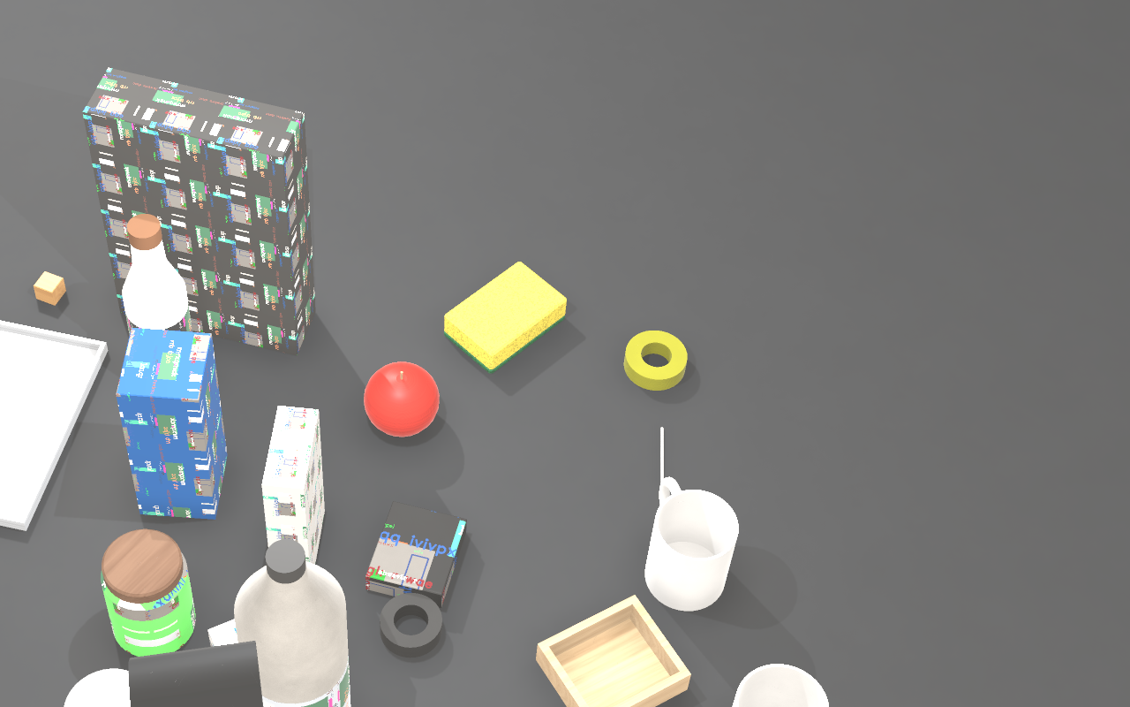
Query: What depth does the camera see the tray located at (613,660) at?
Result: Around 1.74 meters
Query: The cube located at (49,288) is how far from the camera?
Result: Around 1.94 meters
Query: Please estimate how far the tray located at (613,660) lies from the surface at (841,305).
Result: Around 0.51 meters
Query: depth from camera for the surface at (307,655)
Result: Around 1.47 meters
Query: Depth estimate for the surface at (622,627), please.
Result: Around 1.76 meters
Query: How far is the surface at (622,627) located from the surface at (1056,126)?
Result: Around 0.87 meters
